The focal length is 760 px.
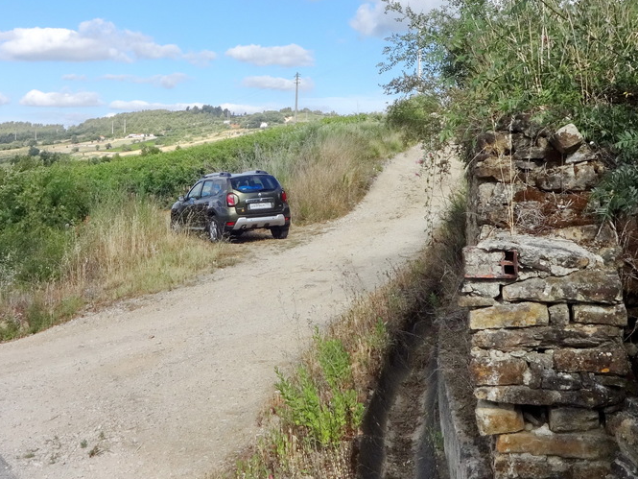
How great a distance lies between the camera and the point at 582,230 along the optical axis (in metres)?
4.32

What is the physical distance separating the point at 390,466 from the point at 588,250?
137 inches

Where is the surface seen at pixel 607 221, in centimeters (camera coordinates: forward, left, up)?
(410, -149, 10)

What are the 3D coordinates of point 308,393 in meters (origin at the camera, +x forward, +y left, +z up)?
(6.13, 0.09, -1.19)

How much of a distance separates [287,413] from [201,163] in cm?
2070

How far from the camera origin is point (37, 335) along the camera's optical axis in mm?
12499

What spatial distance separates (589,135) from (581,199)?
0.37 metres

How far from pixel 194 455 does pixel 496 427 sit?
152 inches

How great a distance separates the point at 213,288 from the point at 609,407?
1102 centimetres

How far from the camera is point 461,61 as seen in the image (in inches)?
299

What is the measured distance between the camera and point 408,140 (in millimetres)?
28392

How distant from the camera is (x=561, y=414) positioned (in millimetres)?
3697

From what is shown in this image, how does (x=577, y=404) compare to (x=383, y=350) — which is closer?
(x=577, y=404)

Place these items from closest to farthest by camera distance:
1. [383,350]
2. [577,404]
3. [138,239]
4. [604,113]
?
1. [577,404]
2. [604,113]
3. [383,350]
4. [138,239]

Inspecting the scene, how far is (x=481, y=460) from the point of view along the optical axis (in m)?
4.48

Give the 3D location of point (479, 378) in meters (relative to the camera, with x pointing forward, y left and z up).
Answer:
(3.72, -0.74, -0.64)

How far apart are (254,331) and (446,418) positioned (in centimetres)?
544

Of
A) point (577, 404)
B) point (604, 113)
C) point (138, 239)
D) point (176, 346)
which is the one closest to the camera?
point (577, 404)

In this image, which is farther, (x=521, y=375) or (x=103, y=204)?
(x=103, y=204)

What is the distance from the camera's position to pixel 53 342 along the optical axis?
11809 mm

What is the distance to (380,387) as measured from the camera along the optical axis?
7473 millimetres

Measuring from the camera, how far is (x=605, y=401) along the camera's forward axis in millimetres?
3605
